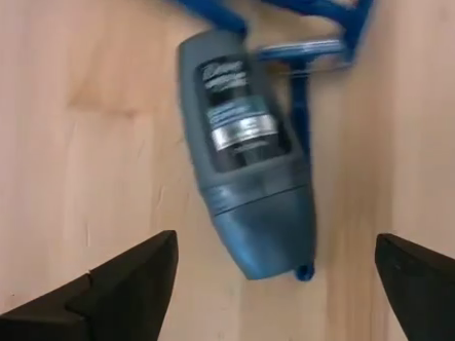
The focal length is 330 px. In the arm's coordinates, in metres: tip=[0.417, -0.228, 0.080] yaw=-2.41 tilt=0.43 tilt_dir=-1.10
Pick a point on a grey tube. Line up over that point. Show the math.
Grey tube: pixel (244, 154)
Going straight down, the gripper lands at: (264, 239)
Gap right in the picture ≈ -0.008 m
Gap up in the picture ≈ 0.034 m
Picture right, in the arm's axes = (cos(yaw), sin(yaw)) = (cos(-2.41), sin(-2.41)) = (-0.744, -0.668)
Picture up, in the arm's axes = (-sin(yaw), cos(yaw)) = (0.668, -0.744)
Move = gap right × picture right + gap up × picture up = -0.008 × (-0.744, -0.668) + 0.034 × (0.668, -0.744) = (0.029, -0.020) m
Goal = tip + move = (0.417, -0.228) + (0.029, -0.020) = (0.446, -0.248) m
Length of the move = √(0.029² + (-0.020)²) = 0.035 m
Lined up before the move (within 0.02 m)? 0.035 ≥ 0.02, so no
